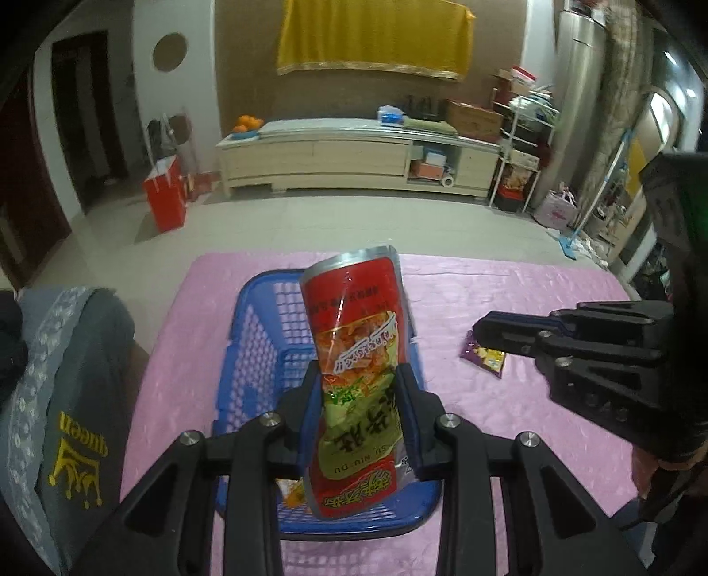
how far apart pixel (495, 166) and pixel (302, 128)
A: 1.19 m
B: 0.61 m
A
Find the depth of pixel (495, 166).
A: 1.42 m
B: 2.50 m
A
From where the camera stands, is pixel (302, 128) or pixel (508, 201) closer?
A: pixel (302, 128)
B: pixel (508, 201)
A
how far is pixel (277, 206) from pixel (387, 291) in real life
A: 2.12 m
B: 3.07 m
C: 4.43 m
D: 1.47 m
D
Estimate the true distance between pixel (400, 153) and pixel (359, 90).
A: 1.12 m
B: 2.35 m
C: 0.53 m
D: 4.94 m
C
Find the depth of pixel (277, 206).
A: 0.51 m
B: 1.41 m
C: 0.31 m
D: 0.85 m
B
